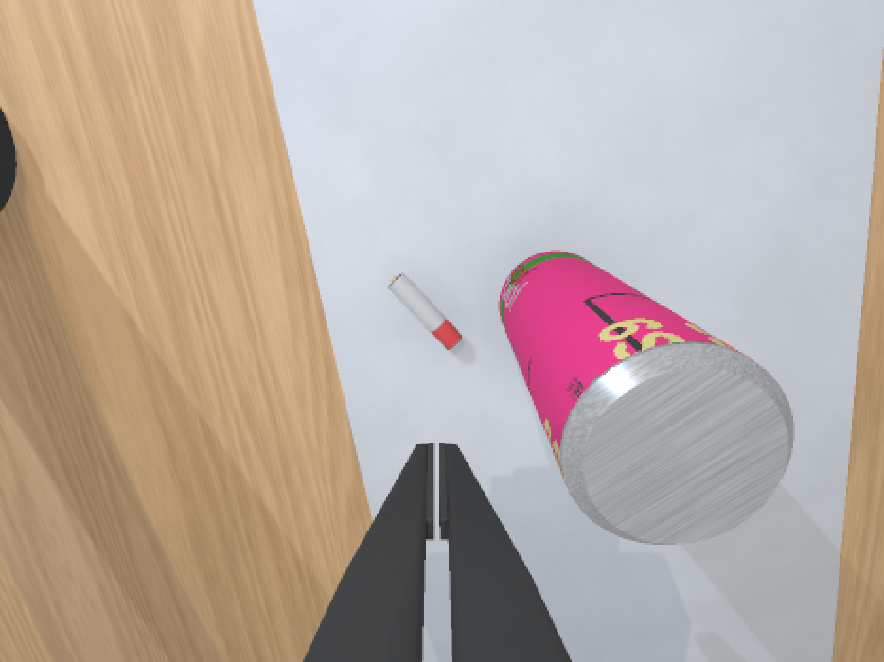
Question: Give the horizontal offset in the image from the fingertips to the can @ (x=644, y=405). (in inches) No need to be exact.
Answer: 2 in to the right

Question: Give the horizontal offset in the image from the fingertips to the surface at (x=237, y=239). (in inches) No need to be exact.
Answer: 4 in to the left

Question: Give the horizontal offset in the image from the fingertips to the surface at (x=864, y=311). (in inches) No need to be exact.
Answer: 9 in to the right

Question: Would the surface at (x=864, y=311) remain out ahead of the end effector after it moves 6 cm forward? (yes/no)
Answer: yes

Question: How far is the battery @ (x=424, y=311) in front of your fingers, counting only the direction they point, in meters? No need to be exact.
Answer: 0.12 m

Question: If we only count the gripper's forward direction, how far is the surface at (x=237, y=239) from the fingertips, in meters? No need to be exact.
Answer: 0.13 m

